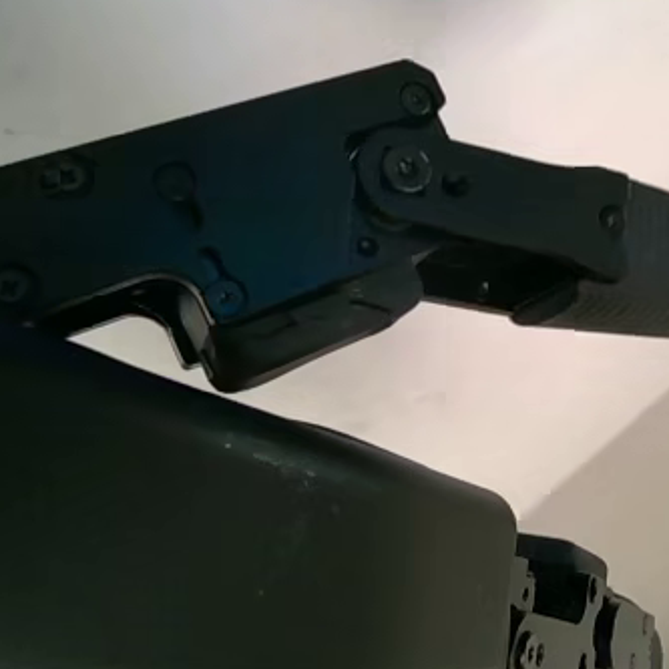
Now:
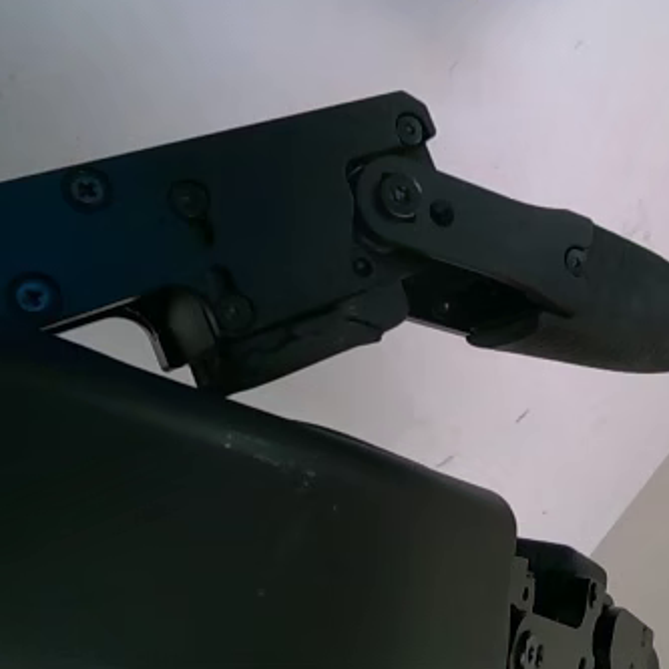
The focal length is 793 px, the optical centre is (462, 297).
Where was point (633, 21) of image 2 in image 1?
[616, 36]
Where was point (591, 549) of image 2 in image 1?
hidden
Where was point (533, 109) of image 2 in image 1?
[502, 102]
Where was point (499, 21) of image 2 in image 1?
[479, 12]
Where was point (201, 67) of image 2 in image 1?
[174, 3]
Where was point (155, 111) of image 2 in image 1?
[122, 37]
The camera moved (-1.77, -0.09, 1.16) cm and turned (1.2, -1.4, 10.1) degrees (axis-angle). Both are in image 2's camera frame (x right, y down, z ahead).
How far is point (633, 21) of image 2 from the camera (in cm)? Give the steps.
Same point in image 1: (616, 36)
Lens distortion: small
Corrected for the turn = (616, 36) rotated by (-1.2, 1.4, -10.1) degrees = (588, 29)
Disparity in x = 588 - 633 = -45 px
Pixels from centre = 588 - 462 = 126 px
Depth = (focal length * move right - pixels from centre * move ahead) / disparity = (793 * (-1.77) - 126 * 1.16) / (-45) = (-1403.61 - 146.16) / (-45) = -1549.77 / (-45) = 34.4 cm
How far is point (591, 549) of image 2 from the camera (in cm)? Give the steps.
Same point in image 1: hidden, so can't triangulate
Estimated depth ~ 54.4 cm
